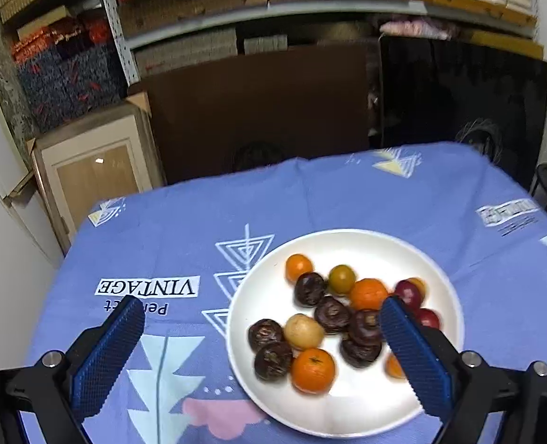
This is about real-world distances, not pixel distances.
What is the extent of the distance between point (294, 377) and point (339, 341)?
0.237 ft

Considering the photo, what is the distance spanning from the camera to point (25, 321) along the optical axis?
0.875 m

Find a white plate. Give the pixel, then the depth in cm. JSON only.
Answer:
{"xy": [365, 407], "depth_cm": 22.8}

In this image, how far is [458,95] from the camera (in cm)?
87.8

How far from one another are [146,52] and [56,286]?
895mm

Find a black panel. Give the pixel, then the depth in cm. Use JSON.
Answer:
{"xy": [464, 97], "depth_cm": 87.9}

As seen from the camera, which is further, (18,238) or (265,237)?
(18,238)

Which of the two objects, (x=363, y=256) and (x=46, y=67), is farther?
(x=46, y=67)

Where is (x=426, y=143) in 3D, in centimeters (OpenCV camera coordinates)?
(61.2, -31.0, 101.1)

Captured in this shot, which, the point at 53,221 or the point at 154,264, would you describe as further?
the point at 53,221

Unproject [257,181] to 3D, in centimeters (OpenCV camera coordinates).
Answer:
(-3.0, -7.5, 53.3)

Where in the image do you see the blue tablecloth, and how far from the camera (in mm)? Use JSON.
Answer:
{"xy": [501, 285], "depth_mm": 291}

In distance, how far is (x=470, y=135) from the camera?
97.1 centimetres

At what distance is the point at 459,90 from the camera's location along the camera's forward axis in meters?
0.865

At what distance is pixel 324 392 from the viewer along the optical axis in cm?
24.8

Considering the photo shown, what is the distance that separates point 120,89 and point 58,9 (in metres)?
0.554

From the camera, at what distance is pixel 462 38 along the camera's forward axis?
87.8 cm

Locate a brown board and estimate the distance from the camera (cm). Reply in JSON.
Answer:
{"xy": [261, 116], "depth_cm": 101.4}

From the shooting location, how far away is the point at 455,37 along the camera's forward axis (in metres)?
0.897

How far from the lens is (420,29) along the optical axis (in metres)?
0.819

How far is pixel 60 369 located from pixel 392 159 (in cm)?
58.4

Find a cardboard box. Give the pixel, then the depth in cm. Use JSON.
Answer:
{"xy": [96, 172], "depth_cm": 101.1}
